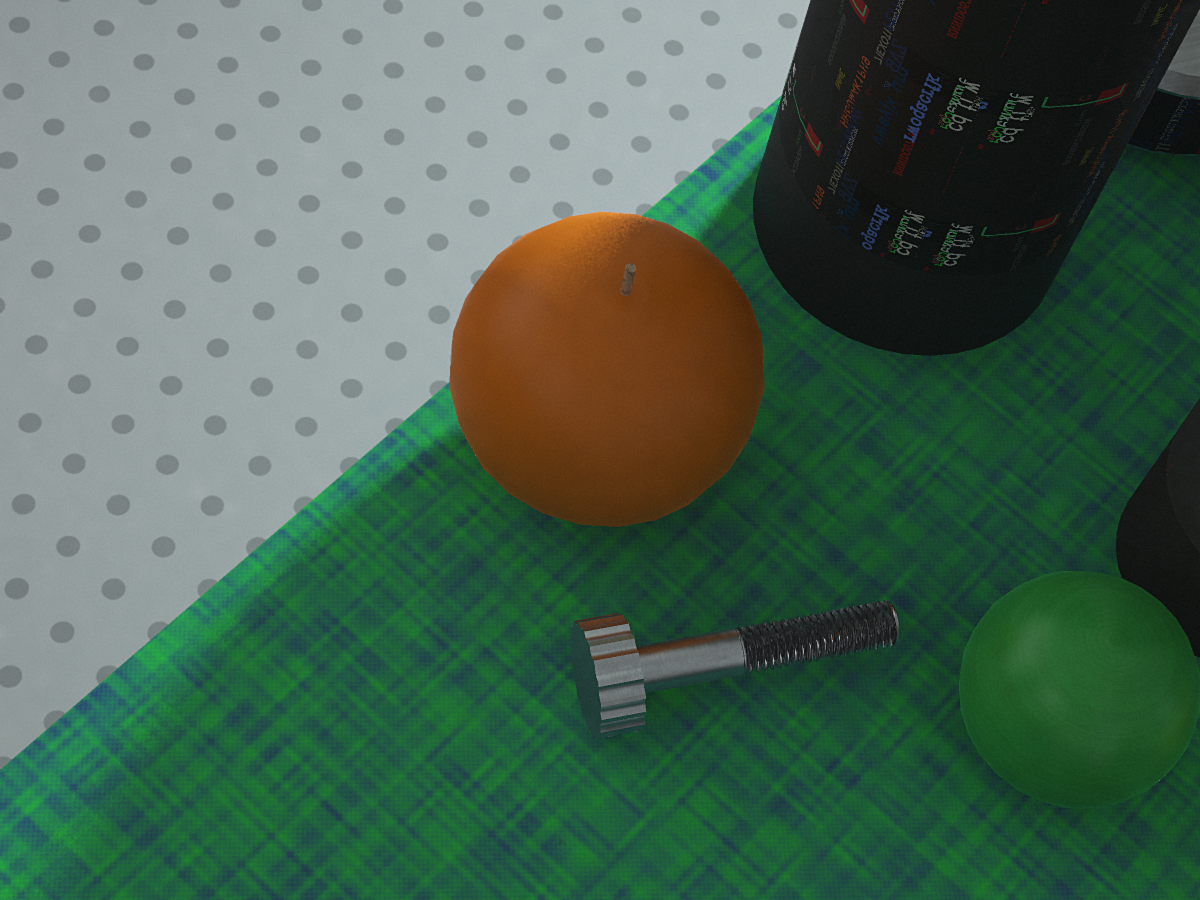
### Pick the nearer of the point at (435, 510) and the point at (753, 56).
The point at (435, 510), by the look of it.

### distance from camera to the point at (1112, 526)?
I'd estimate 0.599 m.

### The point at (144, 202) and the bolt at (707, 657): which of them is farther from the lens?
It would be the point at (144, 202).

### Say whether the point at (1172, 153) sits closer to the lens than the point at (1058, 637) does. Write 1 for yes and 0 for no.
0

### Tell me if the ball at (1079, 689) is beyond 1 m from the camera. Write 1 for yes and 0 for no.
0

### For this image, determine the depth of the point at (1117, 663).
Approximately 0.516 m.

